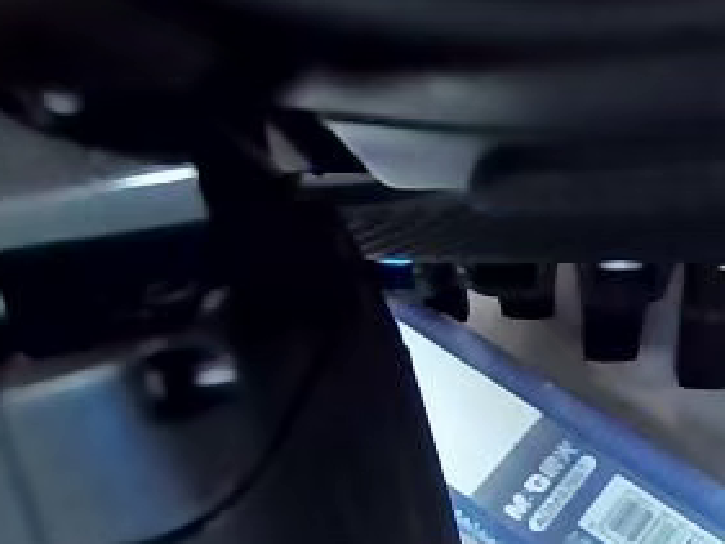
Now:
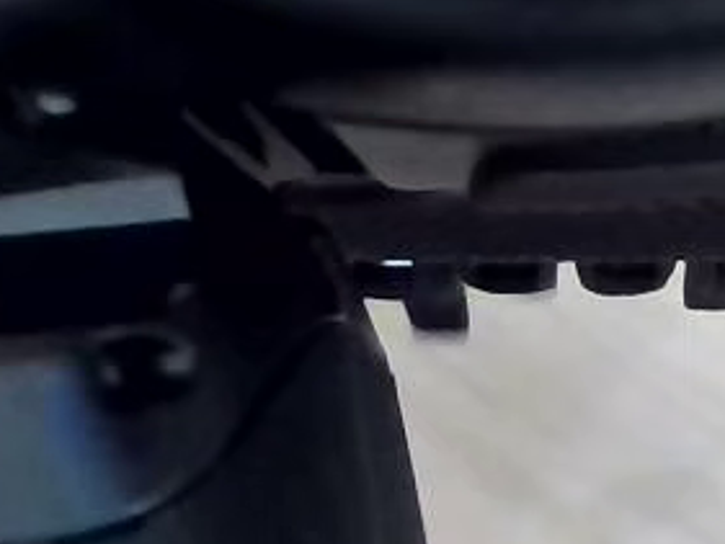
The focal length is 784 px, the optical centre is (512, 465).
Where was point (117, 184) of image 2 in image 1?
moved
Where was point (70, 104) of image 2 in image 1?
on the gripper
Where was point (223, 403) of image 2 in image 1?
on the gripper
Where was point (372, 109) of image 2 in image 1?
on the gripper
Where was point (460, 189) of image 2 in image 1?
on the gripper
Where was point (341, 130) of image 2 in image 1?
on the gripper
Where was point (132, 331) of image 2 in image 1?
on the gripper
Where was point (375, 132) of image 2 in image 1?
on the gripper
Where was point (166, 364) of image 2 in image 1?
on the gripper
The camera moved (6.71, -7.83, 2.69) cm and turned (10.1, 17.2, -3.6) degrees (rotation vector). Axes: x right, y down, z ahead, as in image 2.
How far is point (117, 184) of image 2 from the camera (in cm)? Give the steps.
In image 1: it moved, so can't triangulate
Depth ≈ 4.9 cm
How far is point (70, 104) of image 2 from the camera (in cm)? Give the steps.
In image 1: it moves with the camera, so can't triangulate
Depth ≈ 4.7 cm
